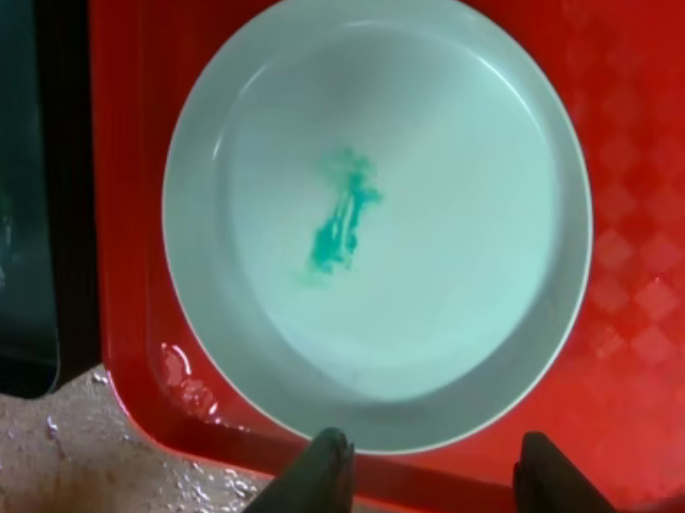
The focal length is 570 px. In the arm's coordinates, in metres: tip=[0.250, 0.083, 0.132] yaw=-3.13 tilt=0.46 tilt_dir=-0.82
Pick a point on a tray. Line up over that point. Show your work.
Tray: pixel (677, 30)
Spot straight below the gripper: (540, 307)
Error right in the image ~ 0.045 m
Error up in the image ~ 0.101 m
Image right, in the arm's axes = (cos(yaw), sin(yaw)) = (cos(-3.13), sin(-3.13)) = (-1.000, -0.012)
Image up, in the arm's axes = (-sin(yaw), cos(yaw)) = (0.012, -1.000)
Move = error right * image right + error up * image up = 0.045 * (-1.000, -0.012) + 0.101 * (0.012, -1.000) = (-0.044, -0.102) m
New position = tip + move = (0.250, 0.083) + (-0.044, -0.102) = (0.206, -0.019) m
Distance to move = sqrt((-0.044)**2 + (-0.102)**2) = 0.111 m
Already lined up (within 0.02 m)? 0.111 >= 0.02, so no
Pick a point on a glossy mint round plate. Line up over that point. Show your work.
Glossy mint round plate: pixel (376, 188)
Spot straight below the gripper: (540, 307)
Error right in the image ~ -0.070 m
Error up in the image ~ 0.047 m
Image right, in the arm's axes = (cos(yaw), sin(yaw)) = (cos(-3.13), sin(-3.13)) = (-1.000, -0.012)
Image up, in the arm's axes = (-sin(yaw), cos(yaw)) = (0.012, -1.000)
Move = error right * image right + error up * image up = -0.070 * (-1.000, -0.012) + 0.047 * (0.012, -1.000) = (0.071, -0.046) m
New position = tip + move = (0.250, 0.083) + (0.071, -0.046) = (0.321, 0.037) m
Distance to move = sqrt(0.071**2 + (-0.046)**2) = 0.085 m
Already lined up (within 0.02 m)? 0.085 >= 0.02, so no
